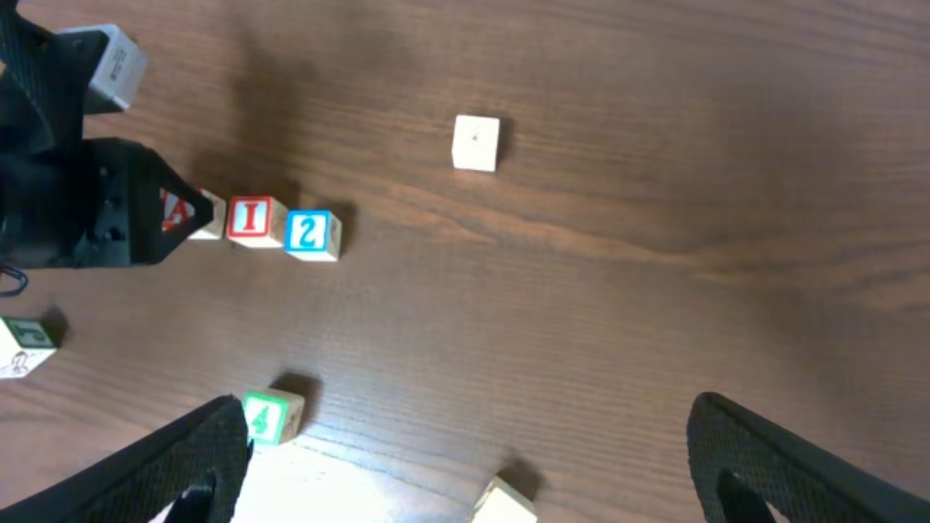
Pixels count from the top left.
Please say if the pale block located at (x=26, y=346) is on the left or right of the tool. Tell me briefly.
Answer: Confirmed: left.
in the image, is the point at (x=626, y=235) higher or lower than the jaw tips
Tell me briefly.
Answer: The point at (x=626, y=235) is higher in the image.
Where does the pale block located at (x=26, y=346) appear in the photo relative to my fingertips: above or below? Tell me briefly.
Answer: In the photo, the pale block located at (x=26, y=346) is above the fingertips.
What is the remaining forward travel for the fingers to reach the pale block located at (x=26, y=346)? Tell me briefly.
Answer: Around 19.2 cm forward.
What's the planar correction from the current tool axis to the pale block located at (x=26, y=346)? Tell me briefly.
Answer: You'd move 29.9 cm left and 11.6 cm down.
